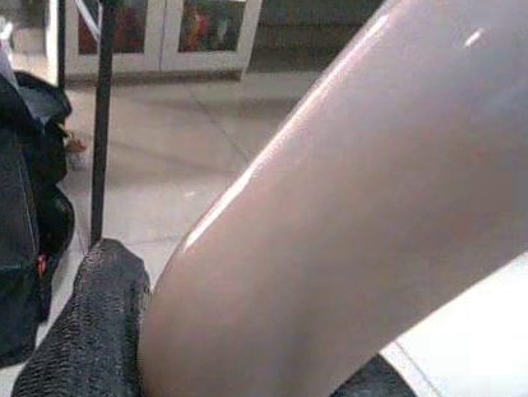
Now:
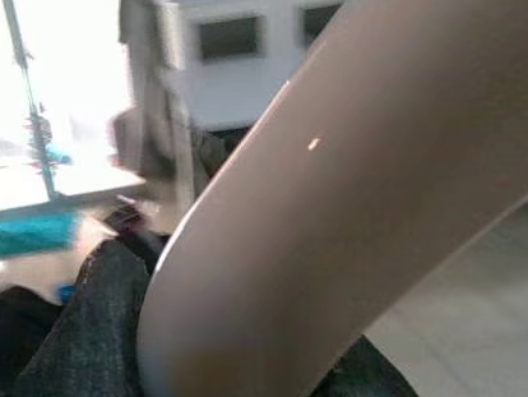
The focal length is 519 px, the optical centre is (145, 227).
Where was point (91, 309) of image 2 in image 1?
on the gripper
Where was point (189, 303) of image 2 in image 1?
moved
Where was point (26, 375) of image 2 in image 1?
on the gripper
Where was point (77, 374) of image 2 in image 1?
on the gripper
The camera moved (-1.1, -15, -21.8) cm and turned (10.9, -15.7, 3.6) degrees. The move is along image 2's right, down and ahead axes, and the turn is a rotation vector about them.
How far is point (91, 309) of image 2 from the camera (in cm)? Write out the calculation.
Match in image 1: it moves with the camera, so can't triangulate
Estimated depth ≈ 6.2 cm
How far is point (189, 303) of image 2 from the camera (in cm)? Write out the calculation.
Match in image 1: it moved, so can't triangulate
Estimated depth ≈ 6.0 cm
